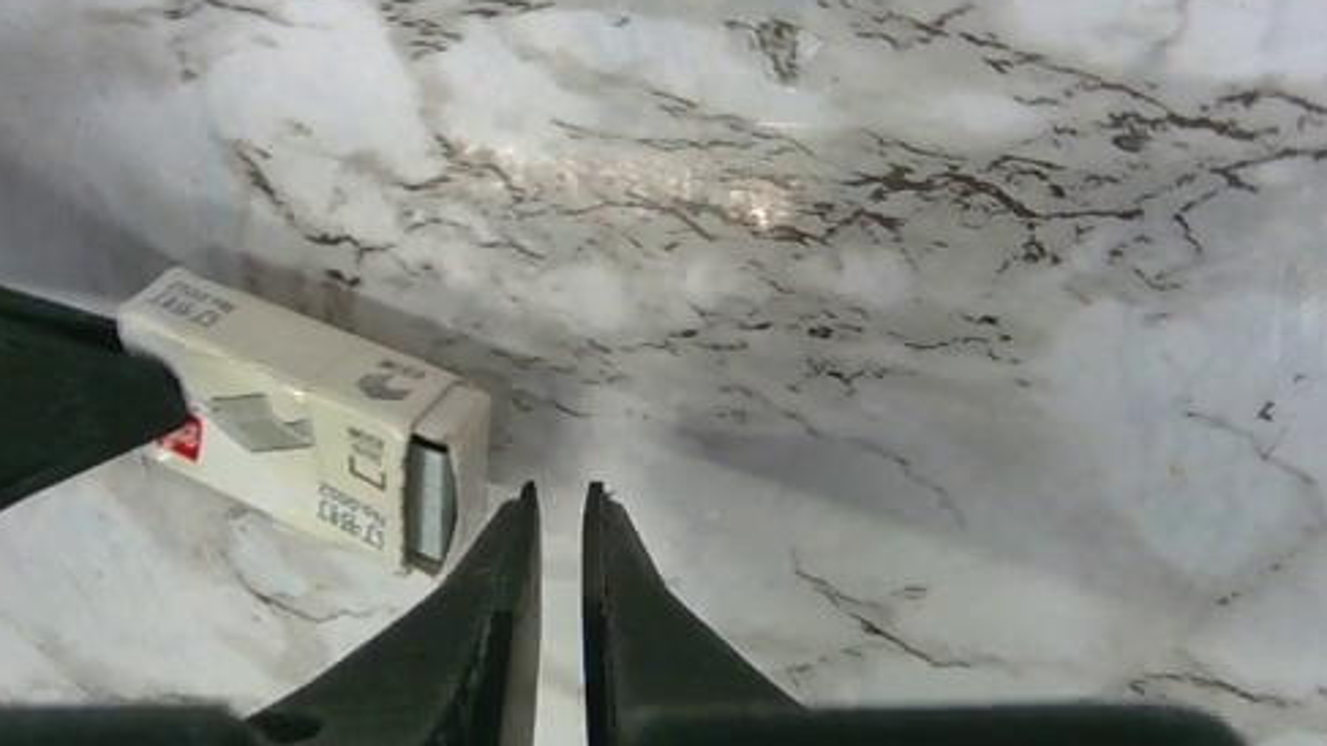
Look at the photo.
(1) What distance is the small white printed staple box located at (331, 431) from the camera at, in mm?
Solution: 162 mm
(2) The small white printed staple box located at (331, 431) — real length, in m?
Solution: 0.054 m
